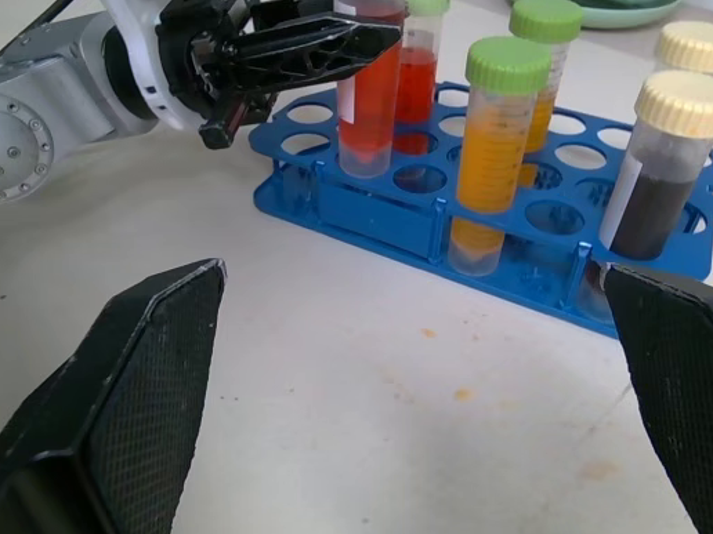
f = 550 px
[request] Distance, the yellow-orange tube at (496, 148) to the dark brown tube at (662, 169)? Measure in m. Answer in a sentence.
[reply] Taking depth into account, the yellow-orange tube at (496, 148) and the dark brown tube at (662, 169) are 0.067 m apart.
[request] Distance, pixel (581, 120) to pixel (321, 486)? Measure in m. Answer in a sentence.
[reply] Taking depth into account, pixel (581, 120) and pixel (321, 486) are 0.264 m apart.
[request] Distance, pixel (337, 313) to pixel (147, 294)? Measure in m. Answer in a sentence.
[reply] Taking depth into account, pixel (337, 313) and pixel (147, 294) are 0.204 m apart.
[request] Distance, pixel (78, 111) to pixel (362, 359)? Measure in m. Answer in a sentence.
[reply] Taking depth into account, pixel (78, 111) and pixel (362, 359) are 0.181 m apart.
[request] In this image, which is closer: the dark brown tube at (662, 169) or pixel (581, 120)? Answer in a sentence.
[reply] When the dark brown tube at (662, 169) and pixel (581, 120) are compared by distance to the camera, the closer is the dark brown tube at (662, 169).
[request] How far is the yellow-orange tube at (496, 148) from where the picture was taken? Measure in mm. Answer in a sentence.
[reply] The estimated depth of the yellow-orange tube at (496, 148) from the camera is 241 mm.
